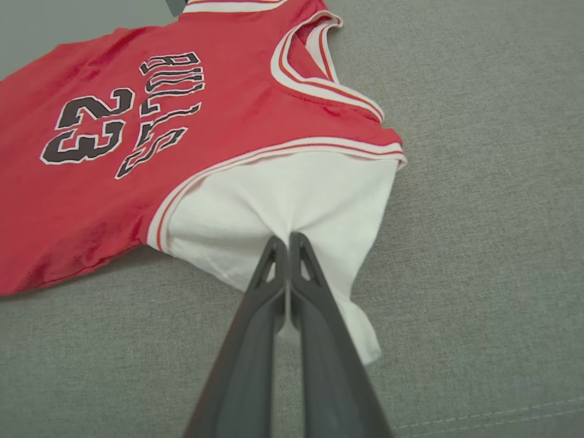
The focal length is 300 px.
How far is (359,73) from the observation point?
0.865 ft

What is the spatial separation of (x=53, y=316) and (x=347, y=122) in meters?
0.253

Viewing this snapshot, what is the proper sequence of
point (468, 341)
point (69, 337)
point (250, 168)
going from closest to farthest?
point (250, 168)
point (468, 341)
point (69, 337)

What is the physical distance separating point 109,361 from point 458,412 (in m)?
0.213

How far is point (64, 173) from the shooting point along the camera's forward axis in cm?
24.3

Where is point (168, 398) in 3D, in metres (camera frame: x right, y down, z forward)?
(-0.077, 0.112, 0.182)

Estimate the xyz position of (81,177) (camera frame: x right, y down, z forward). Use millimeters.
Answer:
(-175, -35, 239)

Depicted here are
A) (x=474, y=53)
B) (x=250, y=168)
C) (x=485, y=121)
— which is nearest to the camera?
(x=250, y=168)

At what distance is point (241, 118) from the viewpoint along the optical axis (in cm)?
23.5

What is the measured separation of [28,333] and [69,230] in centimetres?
8.0

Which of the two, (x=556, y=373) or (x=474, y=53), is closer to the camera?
(x=556, y=373)

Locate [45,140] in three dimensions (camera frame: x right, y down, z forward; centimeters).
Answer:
(-23.1, -7.4, 26.4)

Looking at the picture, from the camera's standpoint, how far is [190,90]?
0.268 meters

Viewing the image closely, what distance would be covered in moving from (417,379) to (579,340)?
3.58 inches

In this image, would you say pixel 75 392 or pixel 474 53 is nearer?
pixel 75 392

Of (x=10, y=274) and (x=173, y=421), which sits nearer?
(x=173, y=421)

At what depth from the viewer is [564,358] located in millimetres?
164

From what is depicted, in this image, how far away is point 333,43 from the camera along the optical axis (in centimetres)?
28.9

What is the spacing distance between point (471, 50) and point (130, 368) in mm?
363

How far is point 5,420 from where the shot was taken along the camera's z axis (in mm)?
188

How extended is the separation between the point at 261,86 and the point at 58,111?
20.9 centimetres

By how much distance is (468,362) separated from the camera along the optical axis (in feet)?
0.556

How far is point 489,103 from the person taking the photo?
0.231m
